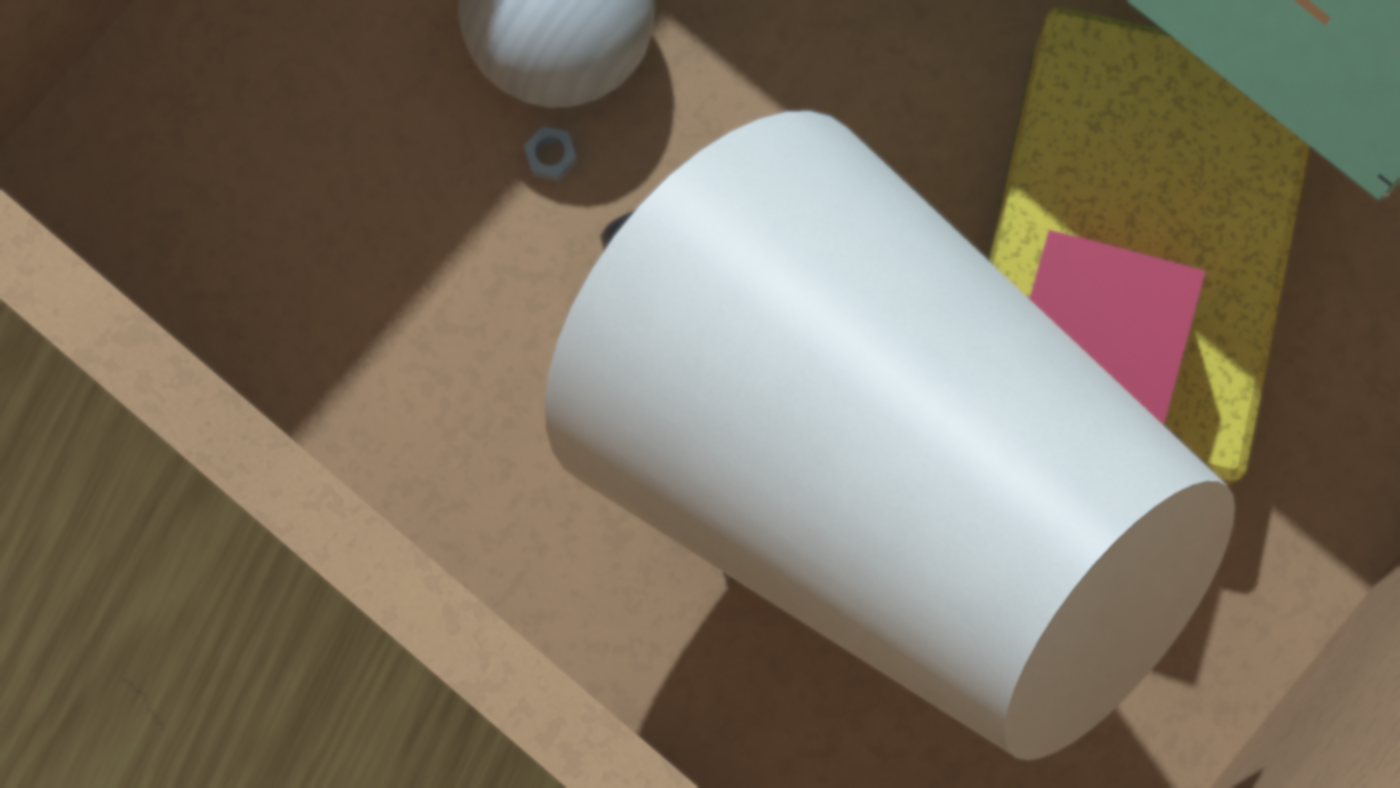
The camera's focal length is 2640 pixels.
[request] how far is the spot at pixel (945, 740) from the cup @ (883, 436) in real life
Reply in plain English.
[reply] Measured in 3D, the distance from the cup @ (883, 436) to the spot at pixel (945, 740) is 12.6cm.
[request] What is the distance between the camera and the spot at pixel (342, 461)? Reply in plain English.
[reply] The distance between the lens and the spot at pixel (342, 461) is 54.3cm.
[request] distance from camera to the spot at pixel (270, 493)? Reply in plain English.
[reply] From where the picture was taken, the spot at pixel (270, 493) is about 37.3cm away.
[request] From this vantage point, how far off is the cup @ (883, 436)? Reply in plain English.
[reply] The cup @ (883, 436) lies at roughly 42.5cm from the camera.
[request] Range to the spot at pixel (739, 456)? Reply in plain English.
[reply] The distance from the camera to the spot at pixel (739, 456) is 43.6cm.
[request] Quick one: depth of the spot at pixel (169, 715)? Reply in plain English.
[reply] From the viewpoint of this photo, the spot at pixel (169, 715) is 53.8cm away.
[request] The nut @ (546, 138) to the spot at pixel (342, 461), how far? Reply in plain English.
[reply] Measured in 3D, the distance from the nut @ (546, 138) to the spot at pixel (342, 461) is 7.9cm.
